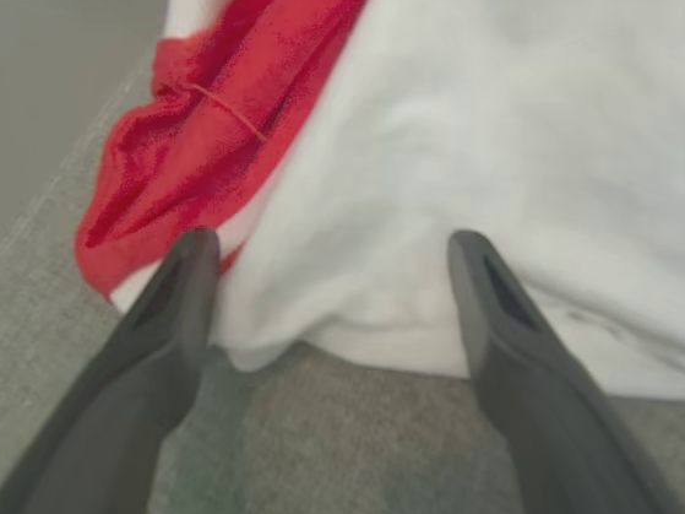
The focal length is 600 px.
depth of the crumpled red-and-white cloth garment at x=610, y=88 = 9 cm
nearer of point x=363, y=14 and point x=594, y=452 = point x=594, y=452
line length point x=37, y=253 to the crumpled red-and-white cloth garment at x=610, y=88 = 12 cm
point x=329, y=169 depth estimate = 10 cm
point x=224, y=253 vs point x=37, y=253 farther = point x=37, y=253
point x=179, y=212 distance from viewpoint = 11 cm
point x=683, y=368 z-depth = 9 cm
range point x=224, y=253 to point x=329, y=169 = 2 cm
